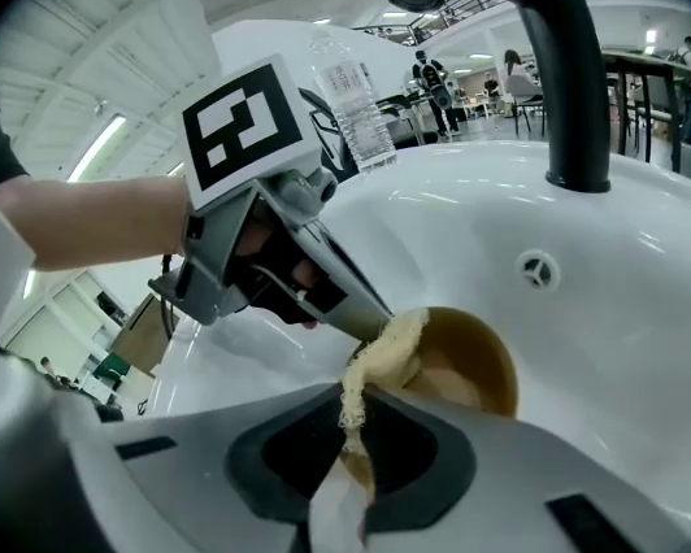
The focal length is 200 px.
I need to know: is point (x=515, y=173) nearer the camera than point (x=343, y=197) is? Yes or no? yes
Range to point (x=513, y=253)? 0.099 m
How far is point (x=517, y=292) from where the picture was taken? 0.095 m
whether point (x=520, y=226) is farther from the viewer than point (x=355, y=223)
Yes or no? no
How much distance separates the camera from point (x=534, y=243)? 0.086 m
